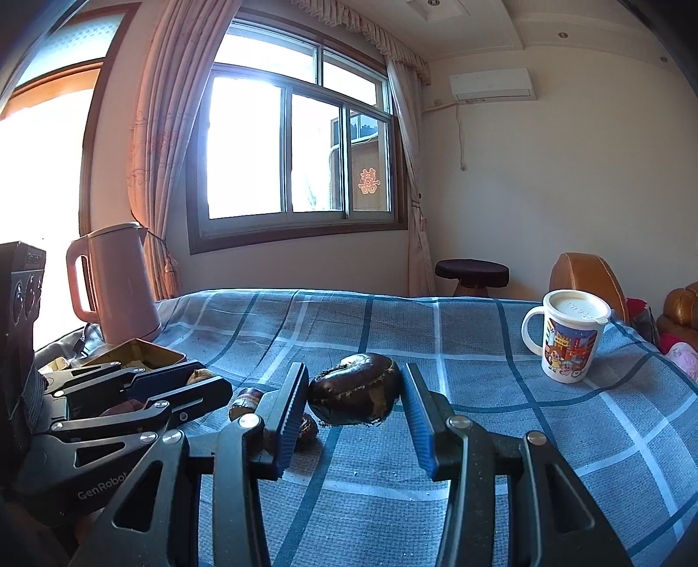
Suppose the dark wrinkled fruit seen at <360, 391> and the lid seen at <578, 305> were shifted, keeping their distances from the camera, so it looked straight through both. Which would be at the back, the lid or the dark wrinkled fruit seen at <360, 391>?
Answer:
The lid.
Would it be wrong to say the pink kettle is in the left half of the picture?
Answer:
No.
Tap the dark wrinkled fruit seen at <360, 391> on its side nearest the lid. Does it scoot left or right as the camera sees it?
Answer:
Left.
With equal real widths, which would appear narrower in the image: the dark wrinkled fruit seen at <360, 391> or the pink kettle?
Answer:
The pink kettle.
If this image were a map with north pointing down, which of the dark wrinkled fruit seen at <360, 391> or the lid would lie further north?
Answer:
The dark wrinkled fruit.
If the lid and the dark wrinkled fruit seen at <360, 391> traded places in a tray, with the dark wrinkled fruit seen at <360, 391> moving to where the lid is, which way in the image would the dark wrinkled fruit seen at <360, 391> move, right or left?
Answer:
Right.
